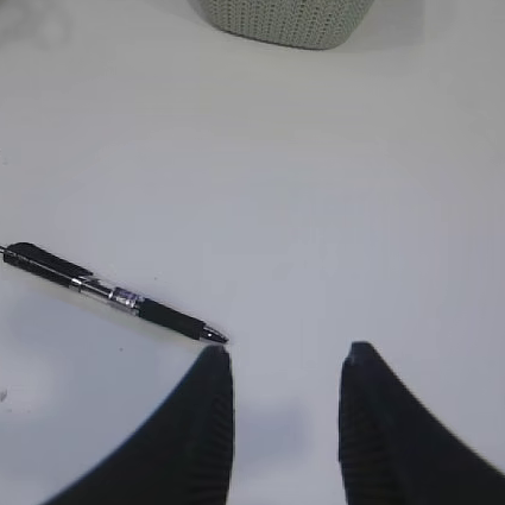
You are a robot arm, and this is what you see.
1. Fingertips: closer than 9in to the grey-green basket @ (282, 6)? (yes/no)
no
